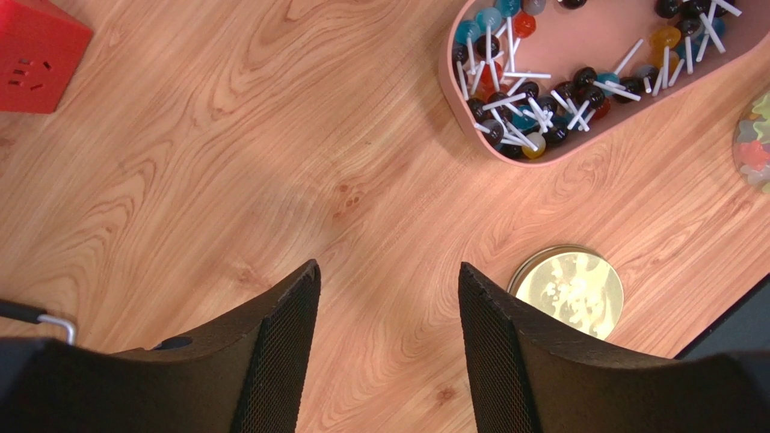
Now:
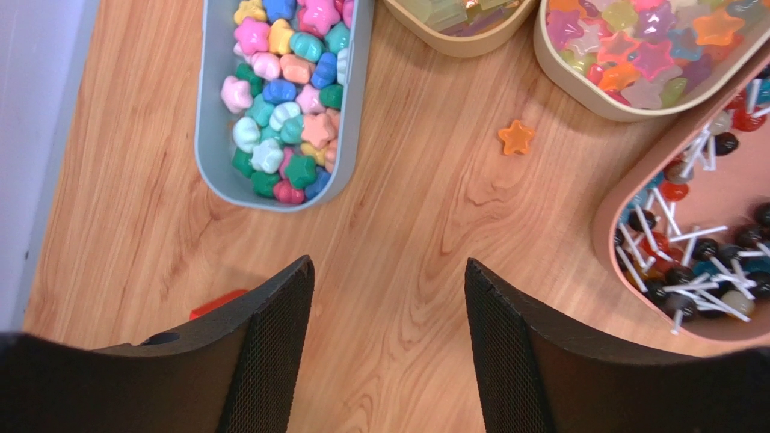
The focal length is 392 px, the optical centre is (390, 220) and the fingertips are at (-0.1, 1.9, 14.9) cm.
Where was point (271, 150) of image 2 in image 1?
out of view
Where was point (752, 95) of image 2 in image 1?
out of view
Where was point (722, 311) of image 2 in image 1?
[522, 144]
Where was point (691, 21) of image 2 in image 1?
out of view
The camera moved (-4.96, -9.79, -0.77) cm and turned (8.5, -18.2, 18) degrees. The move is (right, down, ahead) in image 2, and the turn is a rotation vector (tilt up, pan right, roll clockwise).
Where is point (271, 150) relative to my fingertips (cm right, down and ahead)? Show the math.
Same point in image 1: out of view, so can't triangulate
Depth: about 25.9 cm
Right of the camera = (x - centre x) * depth / focal length = (271 - 390) * 25.9 / 392 = -7.9 cm
Down from the camera = (y - centre y) * depth / focal length = (150 - 220) * 25.9 / 392 = -4.6 cm
From the fingertips = (right, down, depth) - fingertips = (-7.9, -4.6, 25.9) - (-0.1, 1.9, 14.9) = (-7.8, -6.5, 11.0) cm
Between the fingers? no
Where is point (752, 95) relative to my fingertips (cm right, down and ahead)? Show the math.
Same point in image 1: out of view, so can't triangulate
Depth: about 20.9 cm
Right of the camera: about 19.5 cm
Down from the camera: about -6.8 cm
From the fingertips = (right, down, depth) - fingertips = (19.5, -6.8, 20.9) - (-0.1, 1.9, 14.9) = (19.6, -8.7, 6.0) cm
Between the fingers? no
